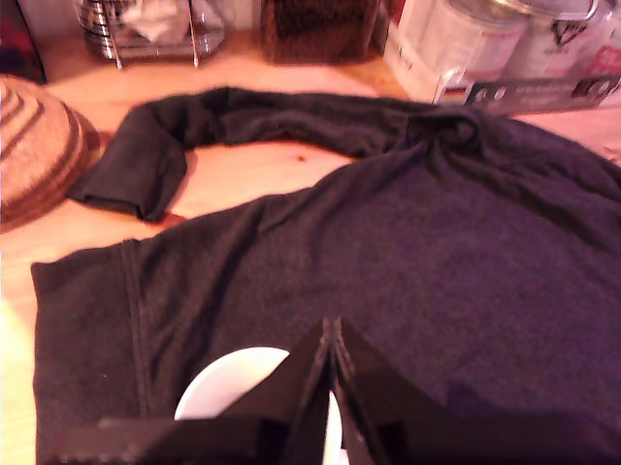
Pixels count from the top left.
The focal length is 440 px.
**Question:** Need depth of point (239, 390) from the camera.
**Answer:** 9.8 in

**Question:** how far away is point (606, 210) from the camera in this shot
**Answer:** 16.9 in

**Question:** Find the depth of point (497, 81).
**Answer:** 20.1 in

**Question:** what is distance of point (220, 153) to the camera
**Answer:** 17.8 in

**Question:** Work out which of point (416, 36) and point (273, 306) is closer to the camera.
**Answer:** Point (273, 306)

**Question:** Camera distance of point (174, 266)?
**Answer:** 13.6 in

